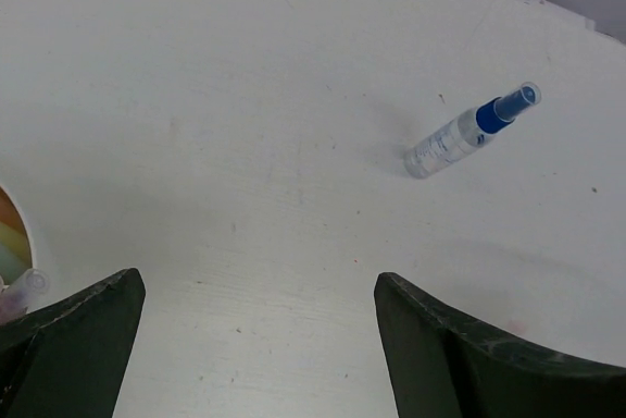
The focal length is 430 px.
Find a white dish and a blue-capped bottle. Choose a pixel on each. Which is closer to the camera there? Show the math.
White dish: pixel (28, 245), depth ≈ 21.4 cm
Blue-capped bottle: pixel (465, 133), depth ≈ 32.9 cm
Comparison: 21.4 < 32.9
Closer to the camera: white dish
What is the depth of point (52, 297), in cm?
29.5
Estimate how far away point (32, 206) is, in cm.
30.5
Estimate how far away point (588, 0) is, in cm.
53.2
